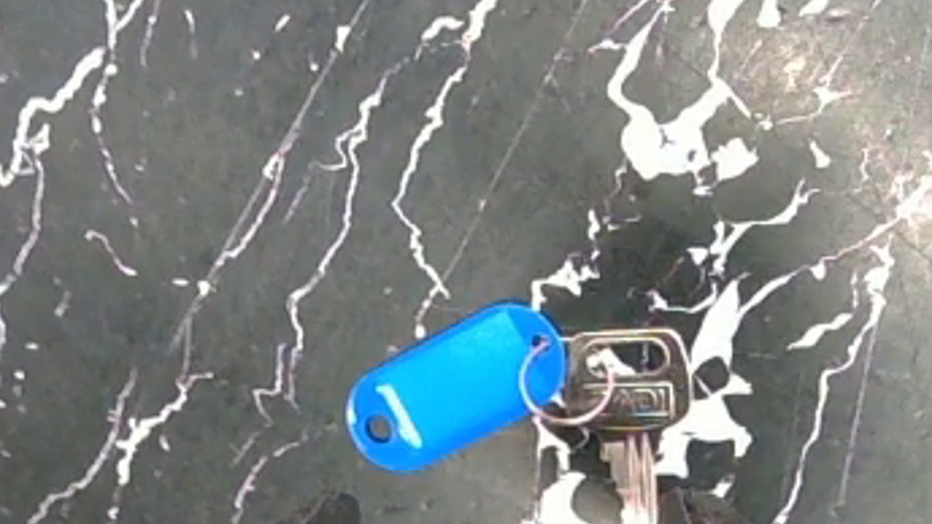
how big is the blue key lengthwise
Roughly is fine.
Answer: 5 cm
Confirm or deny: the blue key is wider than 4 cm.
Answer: No
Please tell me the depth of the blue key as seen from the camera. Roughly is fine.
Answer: 21 cm
